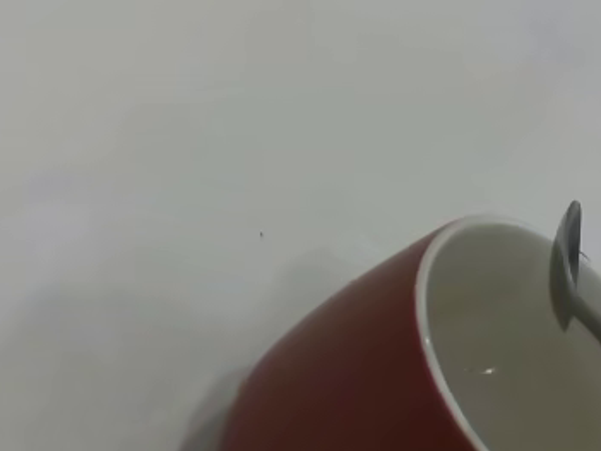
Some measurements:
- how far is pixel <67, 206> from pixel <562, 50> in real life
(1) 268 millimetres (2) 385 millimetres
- (1) 268 millimetres
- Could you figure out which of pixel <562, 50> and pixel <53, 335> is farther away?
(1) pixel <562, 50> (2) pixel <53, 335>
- (1) pixel <562, 50>
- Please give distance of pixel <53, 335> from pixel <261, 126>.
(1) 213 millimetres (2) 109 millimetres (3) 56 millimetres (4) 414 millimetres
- (2) 109 millimetres
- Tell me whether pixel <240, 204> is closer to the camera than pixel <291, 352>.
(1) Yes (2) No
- (2) No
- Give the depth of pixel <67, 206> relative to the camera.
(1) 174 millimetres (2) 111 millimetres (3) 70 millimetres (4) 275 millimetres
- (4) 275 millimetres
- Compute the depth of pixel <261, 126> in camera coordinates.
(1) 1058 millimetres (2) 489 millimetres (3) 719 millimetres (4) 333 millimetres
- (4) 333 millimetres
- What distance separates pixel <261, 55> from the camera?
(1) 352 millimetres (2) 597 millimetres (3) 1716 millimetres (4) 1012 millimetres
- (1) 352 millimetres
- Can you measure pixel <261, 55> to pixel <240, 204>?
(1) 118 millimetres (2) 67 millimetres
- (2) 67 millimetres
